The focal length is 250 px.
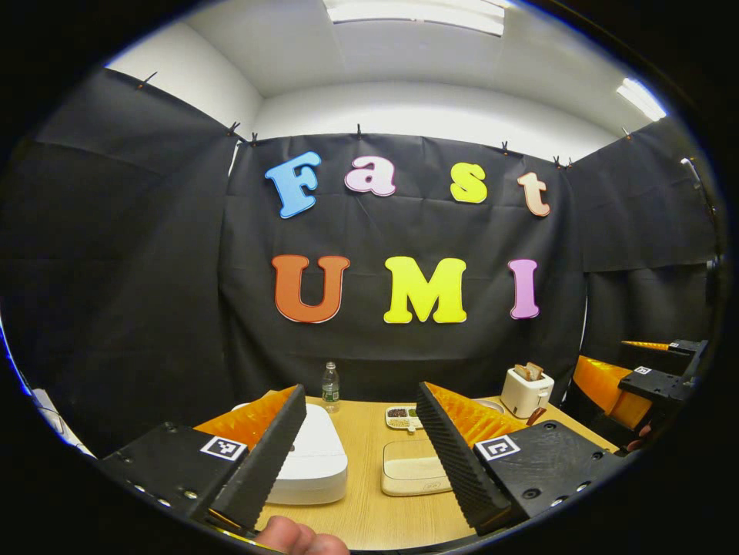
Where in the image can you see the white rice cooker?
(312, 455)

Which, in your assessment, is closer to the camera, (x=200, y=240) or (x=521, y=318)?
(x=200, y=240)

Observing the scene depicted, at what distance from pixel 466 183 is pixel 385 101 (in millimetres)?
725

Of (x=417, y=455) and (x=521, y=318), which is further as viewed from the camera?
(x=521, y=318)

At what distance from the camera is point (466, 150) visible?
0.953 metres

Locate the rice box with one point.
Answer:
(412,466)

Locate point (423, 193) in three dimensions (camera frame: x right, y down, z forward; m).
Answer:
(0.223, -0.399, 0.952)

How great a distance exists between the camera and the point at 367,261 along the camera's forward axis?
937mm

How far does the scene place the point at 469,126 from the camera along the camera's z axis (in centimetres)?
100.5

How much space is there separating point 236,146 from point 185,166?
39.2 centimetres

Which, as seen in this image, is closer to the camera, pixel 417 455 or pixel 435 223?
pixel 417 455

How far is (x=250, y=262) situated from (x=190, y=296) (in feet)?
0.966

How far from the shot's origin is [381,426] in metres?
0.590

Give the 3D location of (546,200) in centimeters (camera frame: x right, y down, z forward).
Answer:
(82.2, -40.5, 87.3)

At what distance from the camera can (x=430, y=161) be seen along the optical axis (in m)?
0.958

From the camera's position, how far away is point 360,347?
2.898ft

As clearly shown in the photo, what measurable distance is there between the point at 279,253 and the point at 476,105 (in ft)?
4.801

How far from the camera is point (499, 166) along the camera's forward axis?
0.942m

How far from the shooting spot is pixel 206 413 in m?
0.671

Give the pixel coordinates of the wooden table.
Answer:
(362, 516)
